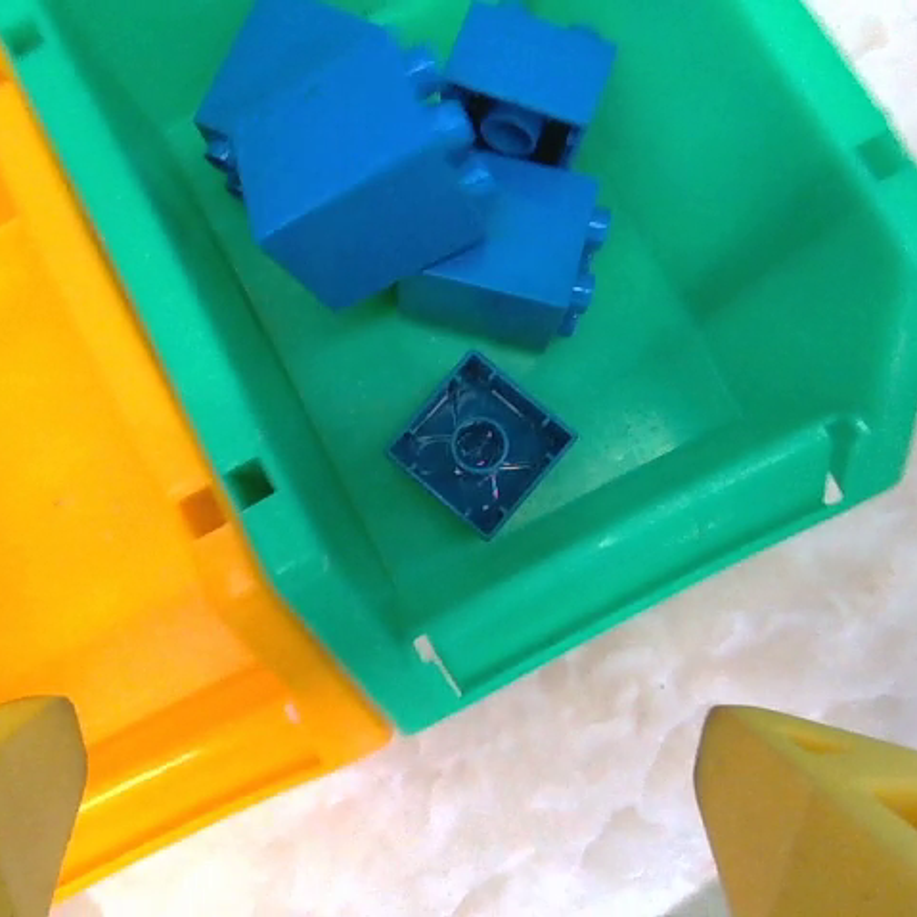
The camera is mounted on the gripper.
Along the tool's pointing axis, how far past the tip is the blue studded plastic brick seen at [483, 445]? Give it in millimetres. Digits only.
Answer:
89
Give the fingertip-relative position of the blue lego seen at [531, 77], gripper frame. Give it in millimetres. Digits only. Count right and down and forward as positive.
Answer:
[28, -76, 100]
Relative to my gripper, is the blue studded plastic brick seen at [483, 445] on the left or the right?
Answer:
right
